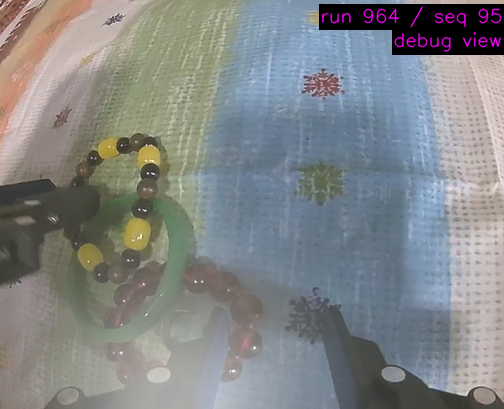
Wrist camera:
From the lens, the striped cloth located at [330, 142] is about 5.6 inches away.
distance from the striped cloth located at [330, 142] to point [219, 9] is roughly 6.0 inches
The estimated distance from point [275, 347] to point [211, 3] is 9.8 inches.
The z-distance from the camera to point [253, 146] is 5.9 inches.
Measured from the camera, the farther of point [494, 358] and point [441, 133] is point [441, 133].
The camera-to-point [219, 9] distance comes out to 8.2 inches.
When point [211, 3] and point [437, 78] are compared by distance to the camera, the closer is point [437, 78].
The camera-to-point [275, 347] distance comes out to 4.5 inches.
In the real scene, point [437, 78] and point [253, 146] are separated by 4.5 inches, point to point.
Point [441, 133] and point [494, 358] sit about 4.3 inches from each other.
